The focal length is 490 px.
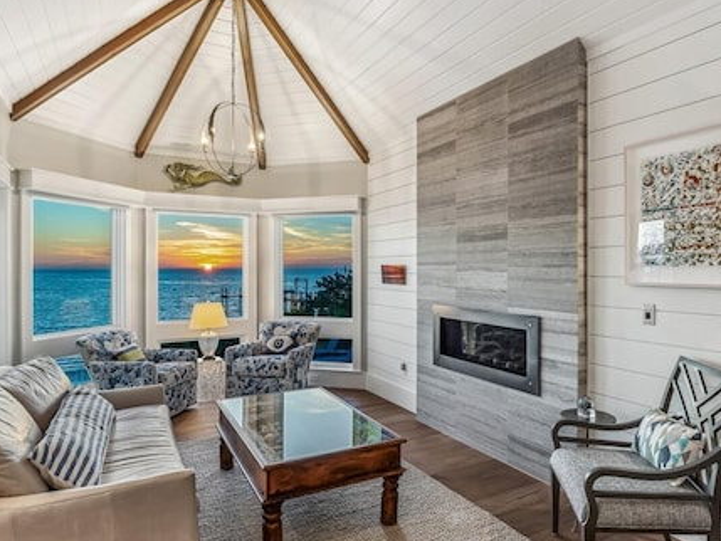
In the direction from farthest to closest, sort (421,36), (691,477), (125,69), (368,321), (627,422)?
(368,321)
(125,69)
(421,36)
(627,422)
(691,477)

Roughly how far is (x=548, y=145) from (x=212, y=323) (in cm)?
408

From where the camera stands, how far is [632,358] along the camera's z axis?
9.42 ft

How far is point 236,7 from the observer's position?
4394 millimetres

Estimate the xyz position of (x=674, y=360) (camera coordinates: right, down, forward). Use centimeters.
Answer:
(179, 51, 264)

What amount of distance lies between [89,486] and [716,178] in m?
3.33

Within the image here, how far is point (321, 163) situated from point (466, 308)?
10.0 feet

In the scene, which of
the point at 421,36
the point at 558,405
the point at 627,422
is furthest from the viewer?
the point at 421,36

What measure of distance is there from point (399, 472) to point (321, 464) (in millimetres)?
481

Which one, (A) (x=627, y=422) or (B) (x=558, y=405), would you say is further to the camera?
(B) (x=558, y=405)

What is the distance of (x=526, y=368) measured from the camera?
350 cm

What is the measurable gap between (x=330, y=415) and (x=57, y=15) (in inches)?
132

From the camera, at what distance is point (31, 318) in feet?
16.3

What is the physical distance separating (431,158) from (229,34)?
7.60 ft

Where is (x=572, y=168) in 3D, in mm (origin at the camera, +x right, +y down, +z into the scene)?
(1409, -673, 3128)

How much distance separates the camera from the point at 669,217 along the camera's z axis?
2639 millimetres

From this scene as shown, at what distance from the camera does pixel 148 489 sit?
2.12m

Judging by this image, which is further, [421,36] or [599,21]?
[421,36]

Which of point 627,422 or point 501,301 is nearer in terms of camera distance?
point 627,422

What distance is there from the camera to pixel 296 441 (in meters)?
2.82

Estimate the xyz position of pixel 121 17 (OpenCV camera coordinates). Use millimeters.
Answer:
(-1885, -2019, 4061)

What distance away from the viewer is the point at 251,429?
3.05 metres

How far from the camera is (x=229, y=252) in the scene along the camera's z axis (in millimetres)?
6480
